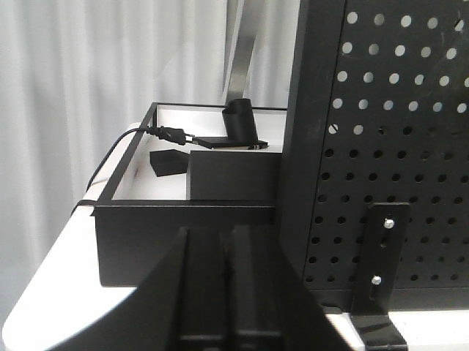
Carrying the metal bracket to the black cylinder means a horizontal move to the left in the frame.
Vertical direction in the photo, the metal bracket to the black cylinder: up.
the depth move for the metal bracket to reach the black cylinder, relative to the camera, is farther
